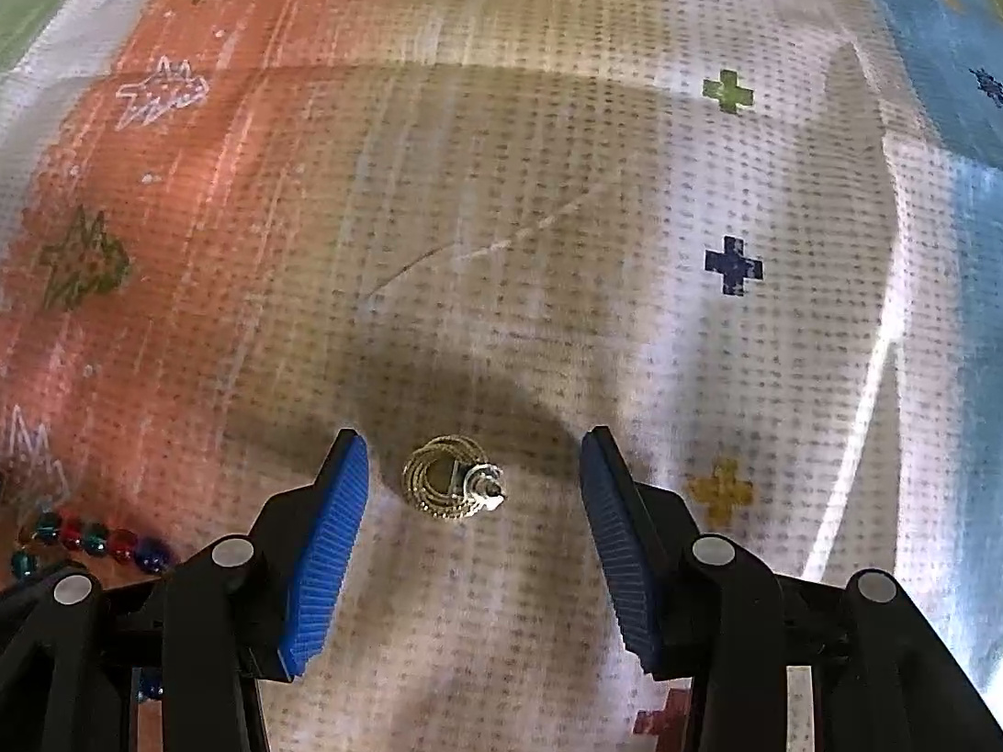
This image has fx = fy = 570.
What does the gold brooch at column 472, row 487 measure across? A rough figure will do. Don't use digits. two centimetres
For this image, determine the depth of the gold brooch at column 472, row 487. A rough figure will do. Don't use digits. twelve centimetres
